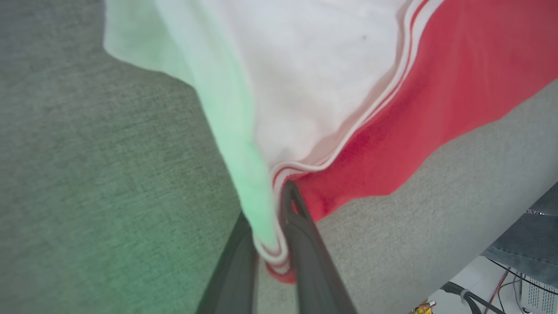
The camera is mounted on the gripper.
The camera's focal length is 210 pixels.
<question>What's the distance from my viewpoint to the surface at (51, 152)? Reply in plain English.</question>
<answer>The surface at (51, 152) appears at a camera distance of 75 millimeters.</answer>
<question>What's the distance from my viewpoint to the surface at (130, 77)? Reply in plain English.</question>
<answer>The surface at (130, 77) appears at a camera distance of 80 millimeters.</answer>
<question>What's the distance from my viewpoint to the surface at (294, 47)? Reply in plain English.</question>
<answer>The surface at (294, 47) appears at a camera distance of 90 millimeters.</answer>
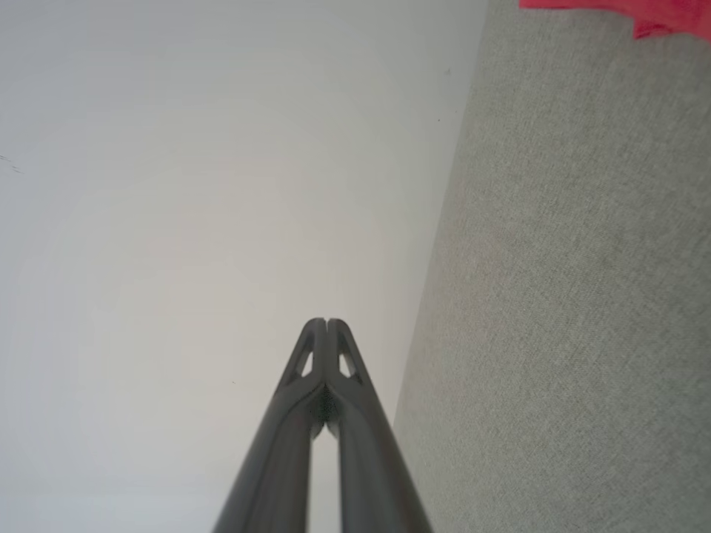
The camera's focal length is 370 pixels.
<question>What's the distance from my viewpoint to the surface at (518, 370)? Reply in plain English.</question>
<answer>The surface at (518, 370) appears at a camera distance of 227 millimeters.</answer>
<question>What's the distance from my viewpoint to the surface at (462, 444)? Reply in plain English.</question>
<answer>The surface at (462, 444) appears at a camera distance of 303 millimeters.</answer>
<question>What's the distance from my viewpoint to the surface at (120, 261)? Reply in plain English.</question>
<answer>The surface at (120, 261) appears at a camera distance of 531 millimeters.</answer>
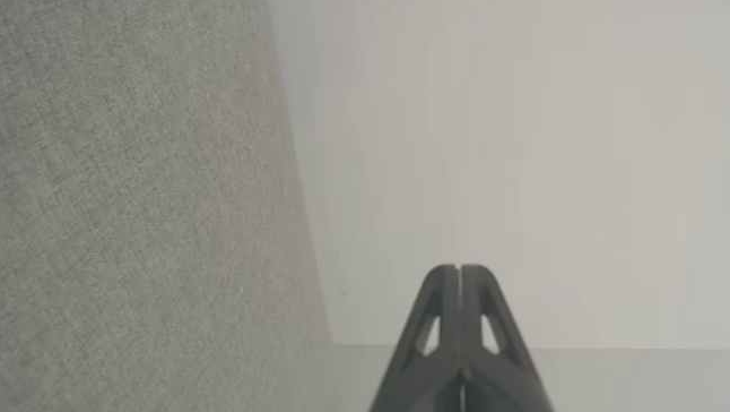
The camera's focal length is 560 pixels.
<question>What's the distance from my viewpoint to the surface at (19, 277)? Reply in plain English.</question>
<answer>The surface at (19, 277) appears at a camera distance of 176 millimeters.</answer>
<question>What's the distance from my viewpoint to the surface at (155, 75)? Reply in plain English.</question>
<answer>The surface at (155, 75) appears at a camera distance of 238 millimeters.</answer>
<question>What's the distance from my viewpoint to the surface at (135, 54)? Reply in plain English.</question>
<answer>The surface at (135, 54) appears at a camera distance of 225 millimeters.</answer>
